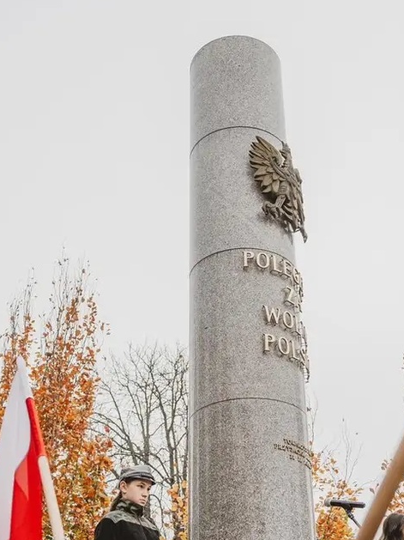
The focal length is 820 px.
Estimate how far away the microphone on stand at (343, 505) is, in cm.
460.5
